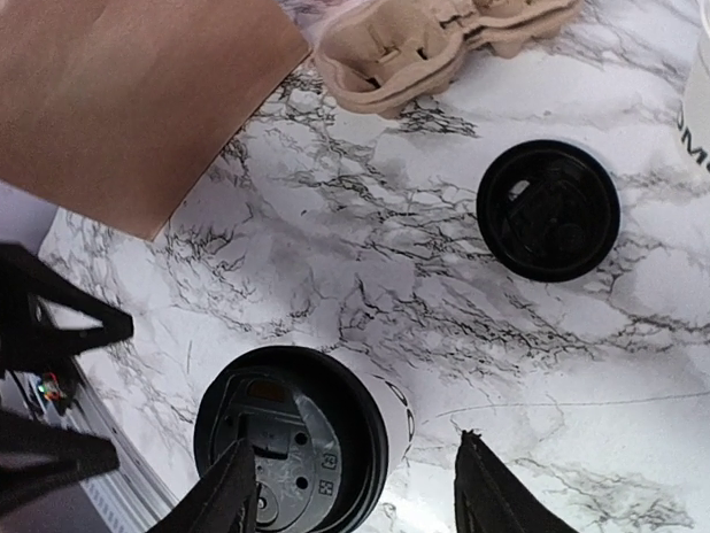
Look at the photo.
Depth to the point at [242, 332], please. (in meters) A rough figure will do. Around 0.30 meters.
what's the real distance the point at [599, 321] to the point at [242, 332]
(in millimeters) Best guess: 254 millimeters.
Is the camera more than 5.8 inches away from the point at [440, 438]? yes
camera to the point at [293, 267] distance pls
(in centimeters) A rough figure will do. The camera is 30 centimeters from the point at [293, 267].
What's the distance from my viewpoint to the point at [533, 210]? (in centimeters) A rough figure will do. It's 23 centimeters away.
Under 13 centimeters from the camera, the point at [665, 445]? no
